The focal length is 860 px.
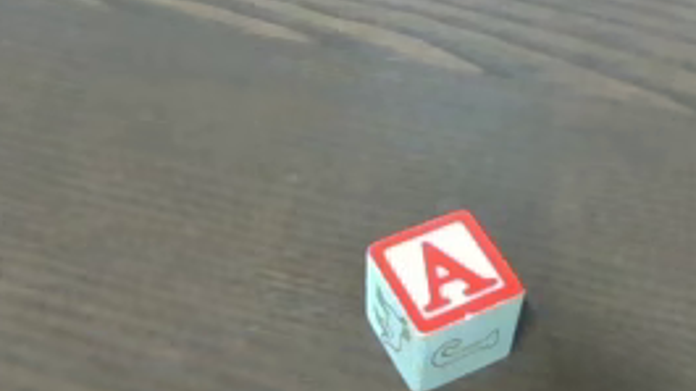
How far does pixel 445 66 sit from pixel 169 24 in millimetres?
99

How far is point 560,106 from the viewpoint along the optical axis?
290mm

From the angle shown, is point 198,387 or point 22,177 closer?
point 198,387

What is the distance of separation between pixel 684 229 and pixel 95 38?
8.21 inches

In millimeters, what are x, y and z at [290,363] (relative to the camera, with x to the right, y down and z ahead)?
(-15, 45, 226)

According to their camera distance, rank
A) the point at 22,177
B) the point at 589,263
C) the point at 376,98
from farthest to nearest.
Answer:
the point at 376,98, the point at 22,177, the point at 589,263

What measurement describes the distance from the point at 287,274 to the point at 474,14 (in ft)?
0.441

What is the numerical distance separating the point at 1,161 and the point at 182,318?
3.33 inches

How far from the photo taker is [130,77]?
30.0cm

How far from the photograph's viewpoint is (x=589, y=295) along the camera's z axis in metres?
0.239

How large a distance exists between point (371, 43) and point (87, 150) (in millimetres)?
104

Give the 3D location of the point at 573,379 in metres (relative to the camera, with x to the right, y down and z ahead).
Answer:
(0.061, 0.049, 0.221)

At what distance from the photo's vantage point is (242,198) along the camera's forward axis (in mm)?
264

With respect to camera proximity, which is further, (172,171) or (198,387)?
(172,171)

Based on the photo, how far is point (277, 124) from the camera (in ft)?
0.934

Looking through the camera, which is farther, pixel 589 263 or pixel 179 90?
pixel 179 90

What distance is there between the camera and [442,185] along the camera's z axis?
0.876 feet

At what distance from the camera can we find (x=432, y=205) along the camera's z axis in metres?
0.262

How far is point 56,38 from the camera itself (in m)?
0.313

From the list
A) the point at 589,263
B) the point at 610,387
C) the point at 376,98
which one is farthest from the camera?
the point at 376,98

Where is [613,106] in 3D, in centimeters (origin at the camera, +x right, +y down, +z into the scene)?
(9.1, -3.0, 29.0)

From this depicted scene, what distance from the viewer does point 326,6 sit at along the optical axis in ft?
1.066

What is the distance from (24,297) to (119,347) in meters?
0.032
